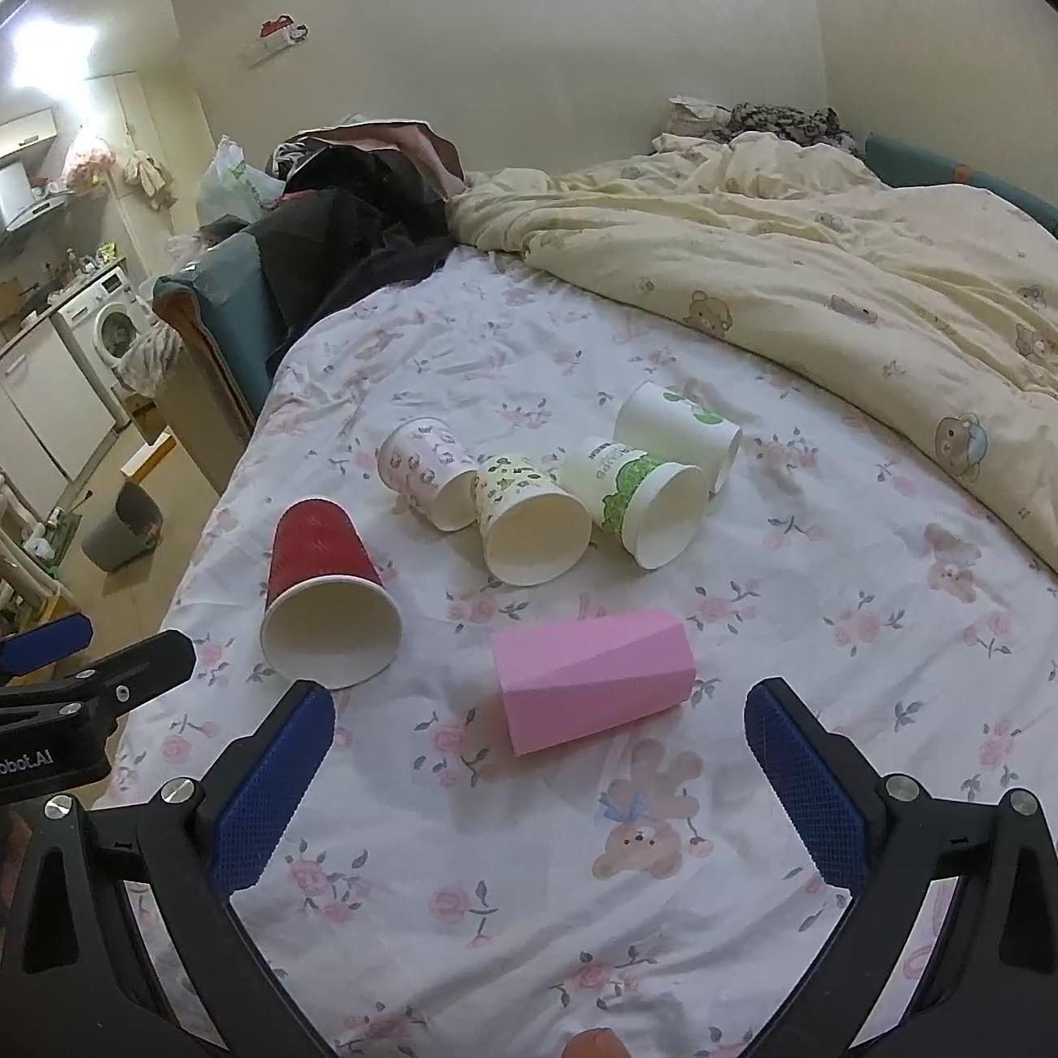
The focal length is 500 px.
Question: If the white cup at <647, 501> and the pink-print paper cup at <426, 465> are sorted by x with reverse=True, which ends up last, the pink-print paper cup at <426, 465> or the white cup at <647, 501>?
Answer: the pink-print paper cup

Question: In a horizontally flipped copy of this photo, is the pink-print paper cup at <426, 465> to the left or right of the white cup at <647, 501>?
Answer: right

